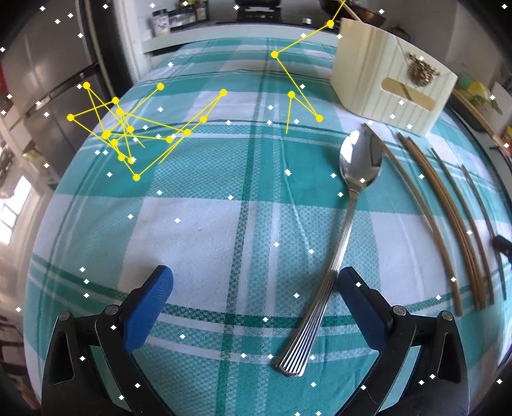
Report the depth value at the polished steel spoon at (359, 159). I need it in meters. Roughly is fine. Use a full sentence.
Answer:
In camera coordinates, the polished steel spoon at (359, 159) has a depth of 0.15 m.
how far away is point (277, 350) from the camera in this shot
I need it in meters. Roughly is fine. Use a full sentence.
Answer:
By my estimate, point (277, 350) is 0.09 m from the camera.
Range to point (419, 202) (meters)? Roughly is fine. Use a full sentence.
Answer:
Looking through the camera, point (419, 202) is about 0.14 m away.
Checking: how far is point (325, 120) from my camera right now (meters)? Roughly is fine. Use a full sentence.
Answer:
The range from the camera to point (325, 120) is 0.20 m.
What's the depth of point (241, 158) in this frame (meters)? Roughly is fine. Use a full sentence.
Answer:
The estimated depth of point (241, 158) from the camera is 0.16 m.
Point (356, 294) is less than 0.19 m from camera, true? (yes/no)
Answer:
yes
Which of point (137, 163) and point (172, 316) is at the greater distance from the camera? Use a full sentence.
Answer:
Comparing how far point (137, 163) and point (172, 316) are from the camera, the farther is point (137, 163).
